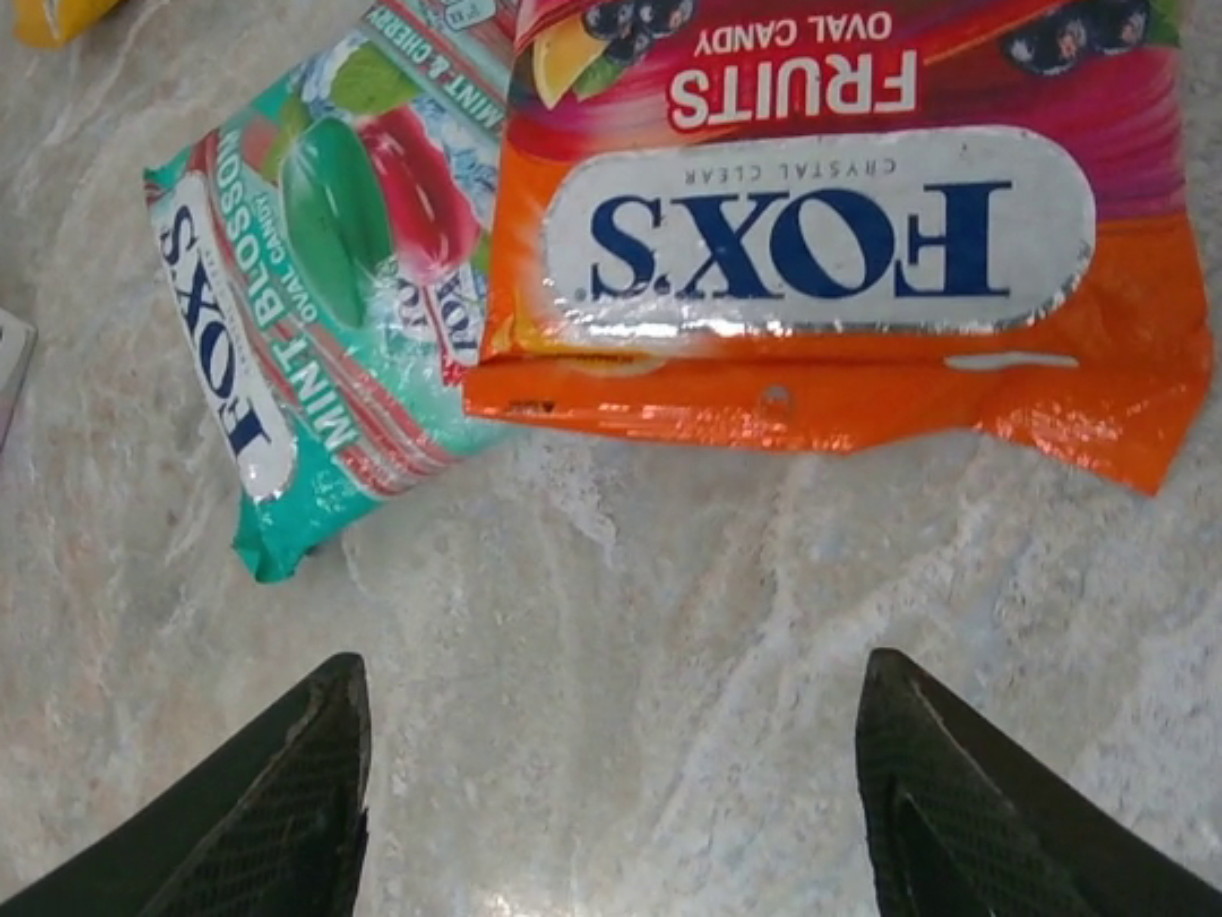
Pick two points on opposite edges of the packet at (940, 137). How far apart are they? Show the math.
Actual size: about 12.2 cm
Edge pixels: (513, 93), (1179, 162)
Apparent size = sqrt((1179 - 513)^2 + (162 - 93)^2) = 670 px
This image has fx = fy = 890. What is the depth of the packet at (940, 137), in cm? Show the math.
Depth = focal length * actual size / apparent size = 890 * 12.2 / 670 = 16.2 cm
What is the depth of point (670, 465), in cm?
20.0
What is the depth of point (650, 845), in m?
0.19
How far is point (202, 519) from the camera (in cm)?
27.8
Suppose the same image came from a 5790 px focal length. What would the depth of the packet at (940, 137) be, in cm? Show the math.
Depth = focal length * actual size / apparent size = 5790 * 12.2 / 670 = 105.4 cm
